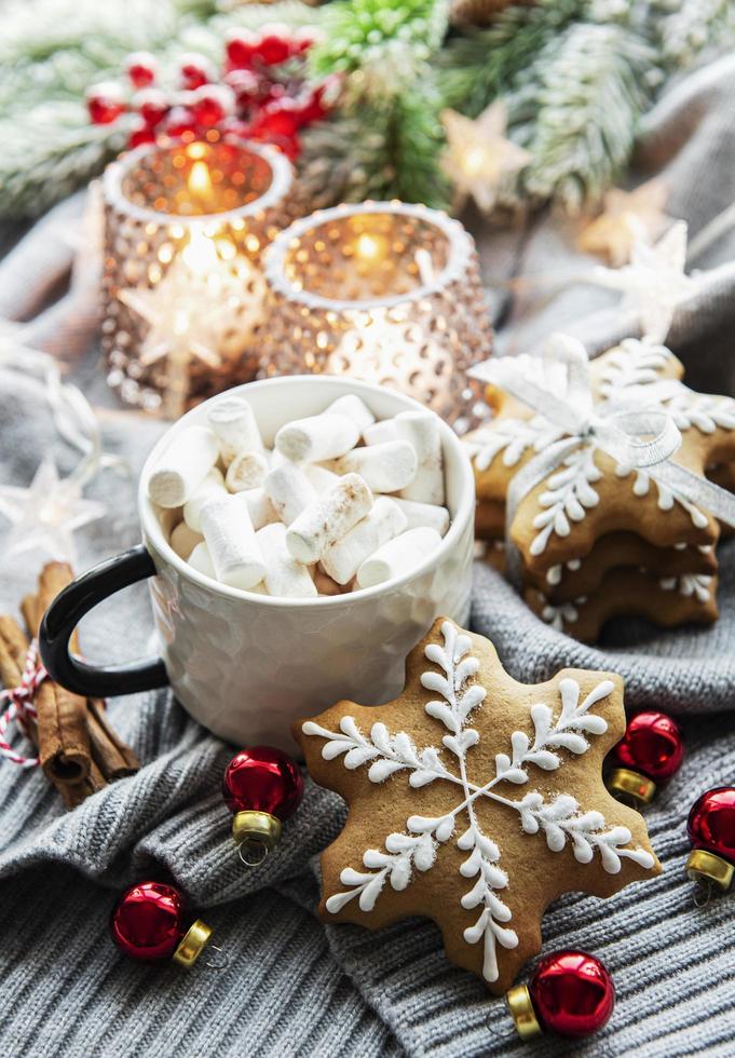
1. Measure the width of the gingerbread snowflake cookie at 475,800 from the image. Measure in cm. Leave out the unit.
8.2
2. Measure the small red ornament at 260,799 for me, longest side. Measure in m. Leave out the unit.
0.031
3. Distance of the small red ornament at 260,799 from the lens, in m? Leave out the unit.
0.444
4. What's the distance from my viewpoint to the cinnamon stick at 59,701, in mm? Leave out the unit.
482
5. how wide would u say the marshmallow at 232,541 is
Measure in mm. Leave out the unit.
12
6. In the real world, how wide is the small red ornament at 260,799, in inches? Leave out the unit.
0.8
